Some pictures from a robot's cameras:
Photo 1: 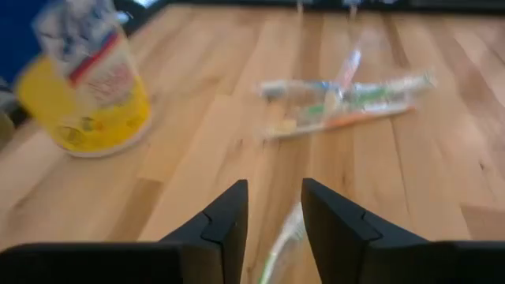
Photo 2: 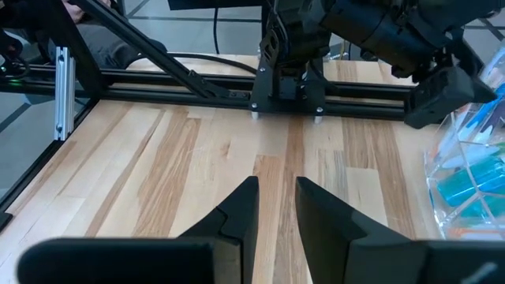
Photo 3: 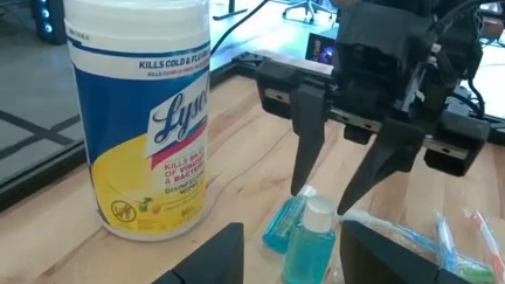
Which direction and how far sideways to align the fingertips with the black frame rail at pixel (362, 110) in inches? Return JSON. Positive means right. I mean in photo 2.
{"right_in": 6.8}

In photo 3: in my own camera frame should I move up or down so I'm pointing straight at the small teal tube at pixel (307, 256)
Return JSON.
{"value": "down"}

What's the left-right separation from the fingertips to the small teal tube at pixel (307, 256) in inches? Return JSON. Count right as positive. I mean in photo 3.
{"right_in": 1.0}

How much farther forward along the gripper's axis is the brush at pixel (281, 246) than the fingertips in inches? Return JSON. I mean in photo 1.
{"value_in": 2.6}

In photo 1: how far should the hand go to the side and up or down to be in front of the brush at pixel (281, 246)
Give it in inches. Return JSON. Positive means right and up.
{"right_in": 0.4, "up_in": -3.6}

